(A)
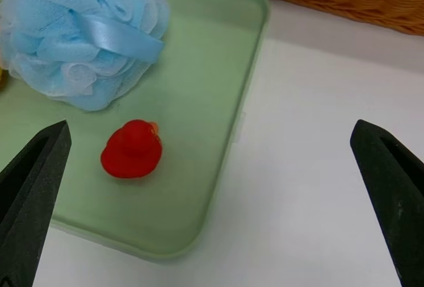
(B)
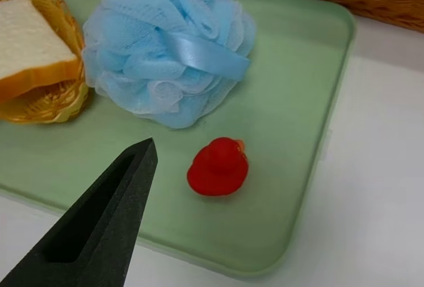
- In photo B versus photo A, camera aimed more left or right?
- Left.
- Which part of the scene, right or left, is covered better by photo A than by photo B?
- Right.
